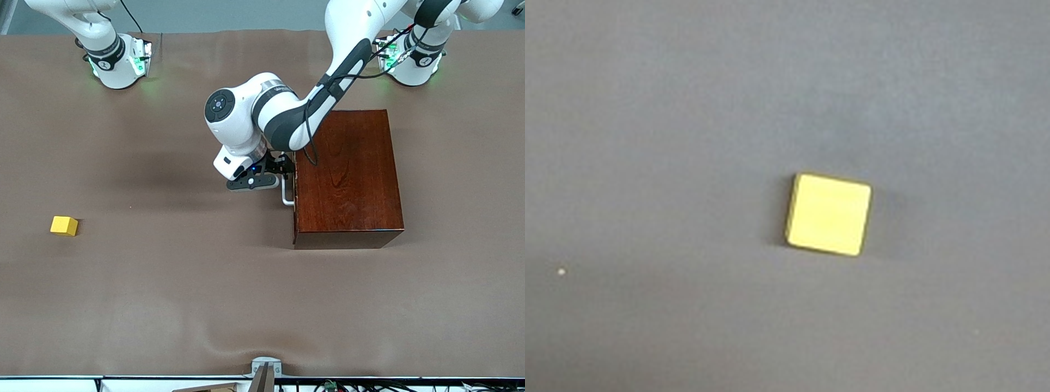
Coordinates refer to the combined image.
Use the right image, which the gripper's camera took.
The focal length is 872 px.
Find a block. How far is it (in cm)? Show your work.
Location: (829, 216)
Edges: (786, 208), (868, 221)
Span in pixels = sqrt((868 - 786)**2 + (221 - 208)**2) = 83 px
Real span ~ 5.7 cm
Distance = focal length * real span / span in pixels = 872 * 5.7 / 83 = 59.9 cm
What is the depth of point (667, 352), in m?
0.647
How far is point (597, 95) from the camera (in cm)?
63.4
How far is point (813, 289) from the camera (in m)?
0.646
